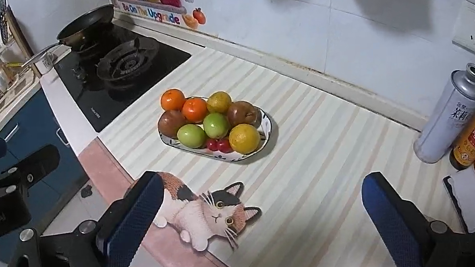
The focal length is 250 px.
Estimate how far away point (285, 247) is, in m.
0.39
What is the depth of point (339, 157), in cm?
50.9
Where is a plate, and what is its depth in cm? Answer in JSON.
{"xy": [264, 129], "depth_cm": 55.6}
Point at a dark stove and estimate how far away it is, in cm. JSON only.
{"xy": [112, 71], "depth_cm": 76.3}
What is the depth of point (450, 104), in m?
0.36
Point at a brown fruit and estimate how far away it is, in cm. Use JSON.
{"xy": [173, 119], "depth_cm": 53.1}
